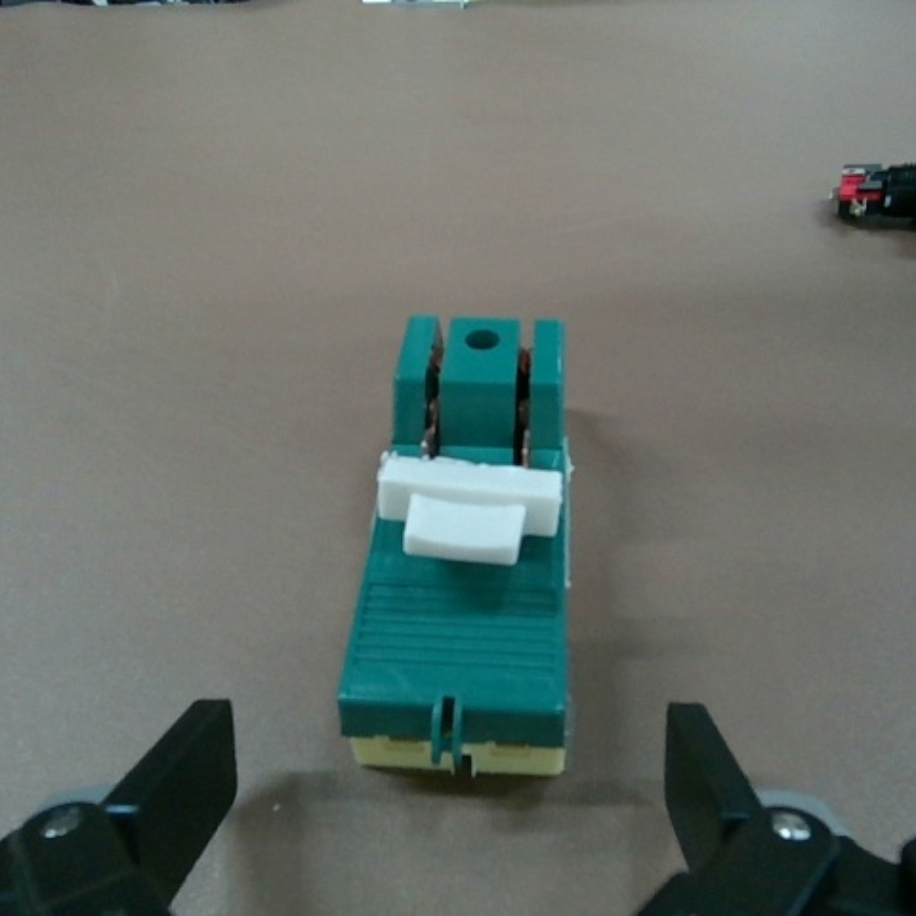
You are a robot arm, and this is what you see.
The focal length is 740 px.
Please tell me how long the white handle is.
0.023 m
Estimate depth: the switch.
0.142 m
